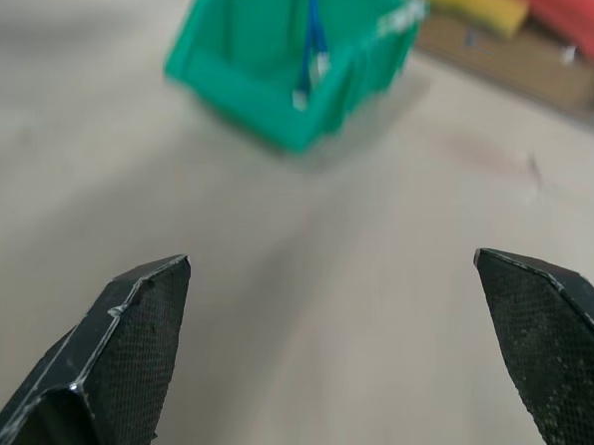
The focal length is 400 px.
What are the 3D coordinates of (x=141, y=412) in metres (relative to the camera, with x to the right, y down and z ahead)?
(-0.028, 0.034, 0.070)

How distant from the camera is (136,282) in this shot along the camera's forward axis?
0.075 meters

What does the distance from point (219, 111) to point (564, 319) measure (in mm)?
265

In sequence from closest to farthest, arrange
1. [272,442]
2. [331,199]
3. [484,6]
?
[272,442] < [331,199] < [484,6]

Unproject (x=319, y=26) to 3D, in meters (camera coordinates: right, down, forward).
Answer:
(0.020, -0.173, 0.345)

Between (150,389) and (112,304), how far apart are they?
0.72 inches

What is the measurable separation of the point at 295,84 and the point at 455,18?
0.215m

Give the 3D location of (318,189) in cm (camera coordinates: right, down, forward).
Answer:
(1.4, -2.2, 25.6)

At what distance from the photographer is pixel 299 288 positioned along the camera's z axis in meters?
0.202

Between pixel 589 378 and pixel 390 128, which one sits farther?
pixel 390 128

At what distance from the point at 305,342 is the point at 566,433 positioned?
0.123m

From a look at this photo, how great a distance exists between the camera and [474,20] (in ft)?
1.335

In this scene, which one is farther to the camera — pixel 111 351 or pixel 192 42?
pixel 192 42

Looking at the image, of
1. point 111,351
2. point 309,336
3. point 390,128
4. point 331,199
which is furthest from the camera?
point 390,128

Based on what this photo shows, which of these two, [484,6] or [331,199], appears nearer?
[331,199]

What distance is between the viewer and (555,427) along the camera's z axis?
0.230ft

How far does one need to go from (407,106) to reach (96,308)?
0.326 metres

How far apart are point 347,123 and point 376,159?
43 millimetres

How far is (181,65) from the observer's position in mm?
266

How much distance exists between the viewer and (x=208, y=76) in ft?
0.880

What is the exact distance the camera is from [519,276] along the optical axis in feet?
0.272

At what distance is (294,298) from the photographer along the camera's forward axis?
19.7 cm

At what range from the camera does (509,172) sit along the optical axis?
30.8cm
